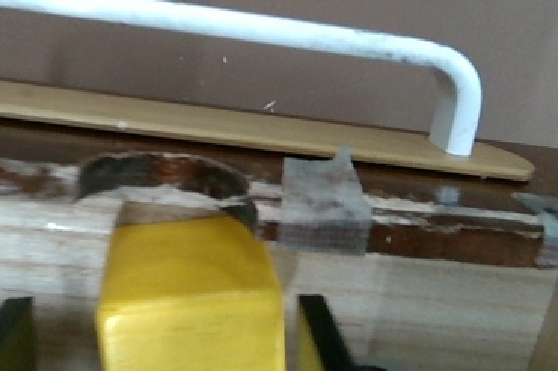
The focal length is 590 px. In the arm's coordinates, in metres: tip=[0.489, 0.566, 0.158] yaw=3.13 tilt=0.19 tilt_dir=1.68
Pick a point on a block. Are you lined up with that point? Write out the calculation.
Block: pixel (189, 334)
Where the gripper would land: (165, 317)
Gap right in the image ~ 0.007 m
Gap up in the image ~ 0.006 m (measured in the arm's xy plane; from this camera angle, the point appears below the landing spot)
Image right, in the arm's axes = (cos(yaw), sin(yaw)) = (cos(3.13), sin(3.13)) = (-1.000, 0.012)
Image up, in the arm's axes = (-sin(yaw), cos(yaw)) = (-0.012, -1.000)
Move = gap right * image right + gap up * image up = 0.007 * (-1.000, 0.012) + 0.006 * (-0.012, -1.000) = (-0.007, -0.006) m
New position = tip + move = (0.489, 0.566) + (-0.007, -0.006) = (0.482, 0.560) m
Length of the move = sqrt((-0.007)**2 + (-0.006)**2) = 0.009 m
Lined up (within 0.02 m)? 0.009 < 0.02, so yes
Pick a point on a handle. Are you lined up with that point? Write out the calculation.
Handle: pixel (171, 20)
Where the gripper would land: (165, 317)
Gap right in the image ~ 0.004 m
Gap up in the image ~ 0.082 m
Image right, in the arm's axes = (cos(yaw), sin(yaw)) = (cos(3.13), sin(3.13)) = (-1.000, 0.012)
Image up, in the arm's axes = (-sin(yaw), cos(yaw)) = (-0.012, -1.000)
Move = gap right * image right + gap up * image up = 0.004 * (-1.000, 0.012) + 0.082 * (-0.012, -1.000) = (-0.005, -0.082) m
New position = tip + move = (0.489, 0.566) + (-0.005, -0.082) = (0.484, 0.484) m
Length of the move = sqrt((-0.005)**2 + (-0.082)**2) = 0.082 m
Lined up (within 0.02 m)? 0.082 >= 0.02, so no
